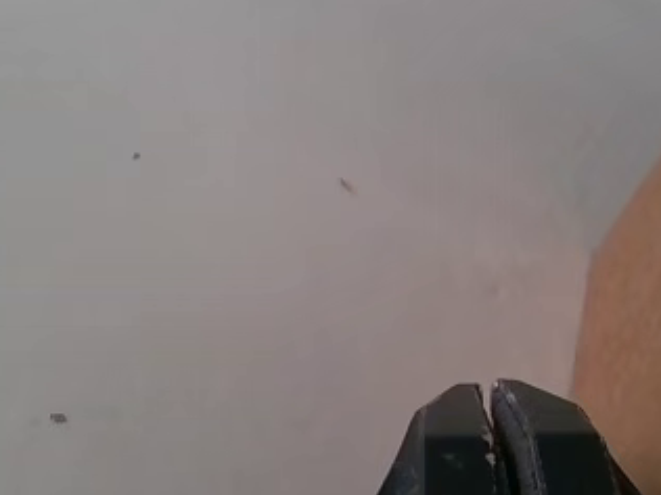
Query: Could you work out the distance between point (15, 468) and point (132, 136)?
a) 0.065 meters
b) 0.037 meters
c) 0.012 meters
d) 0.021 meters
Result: a
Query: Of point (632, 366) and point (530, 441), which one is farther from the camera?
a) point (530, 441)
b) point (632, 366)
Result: b
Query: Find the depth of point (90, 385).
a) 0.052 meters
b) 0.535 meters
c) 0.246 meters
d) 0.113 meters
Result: d
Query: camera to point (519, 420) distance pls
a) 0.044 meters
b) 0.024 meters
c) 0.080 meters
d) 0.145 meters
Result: c
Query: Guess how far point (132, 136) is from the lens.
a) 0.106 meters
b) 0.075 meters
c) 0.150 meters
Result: c
